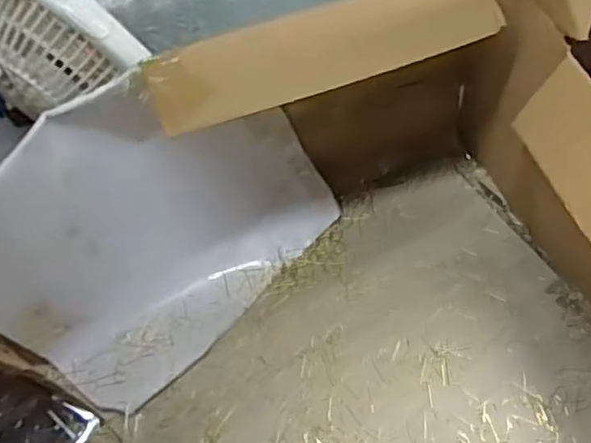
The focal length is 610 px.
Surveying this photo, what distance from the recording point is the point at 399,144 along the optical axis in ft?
2.736

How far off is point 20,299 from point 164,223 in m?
0.170

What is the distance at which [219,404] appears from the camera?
68.8 cm

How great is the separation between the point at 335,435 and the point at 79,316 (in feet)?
1.046

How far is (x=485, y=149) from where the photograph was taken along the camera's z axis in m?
0.816

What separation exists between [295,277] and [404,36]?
313 millimetres

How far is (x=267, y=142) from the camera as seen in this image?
2.578 feet

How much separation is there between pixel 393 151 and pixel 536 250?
0.771 ft

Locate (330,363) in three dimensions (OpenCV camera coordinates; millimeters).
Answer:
(42, 165, 694)

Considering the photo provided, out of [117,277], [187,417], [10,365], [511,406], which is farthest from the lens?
[117,277]

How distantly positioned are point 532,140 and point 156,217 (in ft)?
1.434

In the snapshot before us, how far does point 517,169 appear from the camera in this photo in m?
0.765

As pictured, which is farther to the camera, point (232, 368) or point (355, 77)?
point (232, 368)

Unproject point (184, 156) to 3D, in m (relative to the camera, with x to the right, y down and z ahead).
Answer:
(-0.120, -0.069, 0.756)

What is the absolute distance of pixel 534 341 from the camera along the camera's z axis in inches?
26.26

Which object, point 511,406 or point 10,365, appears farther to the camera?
point 511,406

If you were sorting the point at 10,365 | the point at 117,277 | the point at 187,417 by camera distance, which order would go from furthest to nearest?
the point at 117,277, the point at 187,417, the point at 10,365

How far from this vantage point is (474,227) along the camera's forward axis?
2.577 feet

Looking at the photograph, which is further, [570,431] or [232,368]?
[232,368]

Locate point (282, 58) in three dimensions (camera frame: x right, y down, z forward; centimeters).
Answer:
(-0.7, -15.8, 64.8)

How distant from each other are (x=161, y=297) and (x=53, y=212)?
15.2 centimetres

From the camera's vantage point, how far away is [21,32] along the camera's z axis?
78.2cm

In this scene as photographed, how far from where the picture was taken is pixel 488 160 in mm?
813
